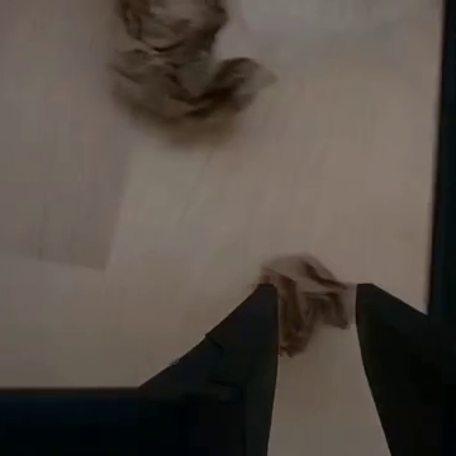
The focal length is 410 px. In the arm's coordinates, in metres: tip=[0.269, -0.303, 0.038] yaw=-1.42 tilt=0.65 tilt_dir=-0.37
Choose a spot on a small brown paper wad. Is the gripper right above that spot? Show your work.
Small brown paper wad: pixel (307, 294)
Where the gripper would land: (285, 305)
Error right in the picture ≈ 0.007 m
Error up in the picture ≈ 0.003 m
Picture right, in the arm's axes = (cos(yaw), sin(yaw)) = (cos(-1.42), sin(-1.42)) = (0.150, -0.989)
Picture up, in the arm's axes = (-sin(yaw), cos(yaw)) = (0.989, 0.150)
Move = error right × picture right + error up × picture up = 0.007 × (0.150, -0.989) + 0.003 × (0.989, 0.150) = (0.004, -0.006) m
Goal = tip + move = (0.269, -0.303) + (0.004, -0.006) = (0.273, -0.309) m
Length of the move = √(0.004² + (-0.006)²) = 0.007 m
Lined up (within 0.02 m)? 0.007 < 0.02, so yes
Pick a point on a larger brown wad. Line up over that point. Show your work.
Larger brown wad: pixel (179, 63)
Where the gripper would land: (285, 305)
Error right in the picture ≈ -0.038 m
Error up in the picture ≈ 0.075 m
Picture right, in the arm's axes = (cos(yaw), sin(yaw)) = (cos(-1.42), sin(-1.42)) = (0.150, -0.989)
Picture up, in the arm's axes = (-sin(yaw), cos(yaw)) = (0.989, 0.150)
Move = error right × picture right + error up × picture up = -0.038 × (0.150, -0.989) + 0.075 × (0.989, 0.150) = (0.068, 0.049) m
Goal = tip + move = (0.269, -0.303) + (0.068, 0.049) = (0.337, -0.254) m
Length of the move = √(0.068² + 0.049²) = 0.084 m
Lined up before the move (within 0.02 m)? 0.084 ≥ 0.02, so no
